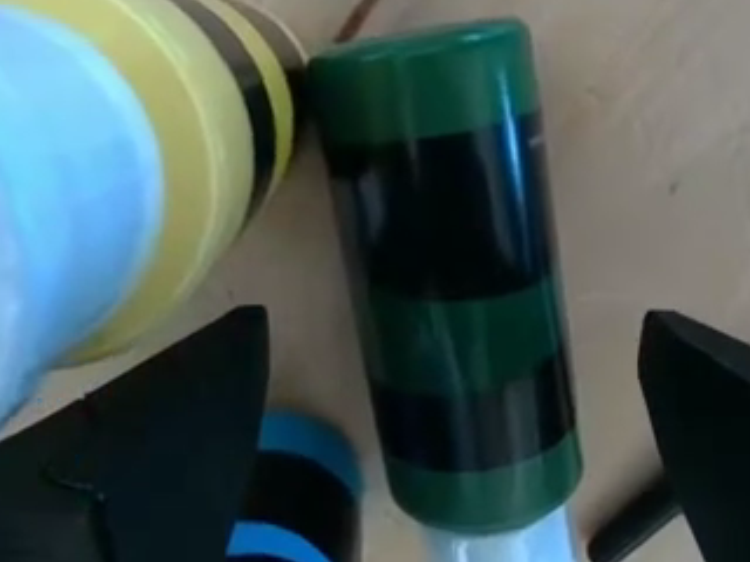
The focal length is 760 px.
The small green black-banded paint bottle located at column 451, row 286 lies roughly 8 millimetres from the fingertips.
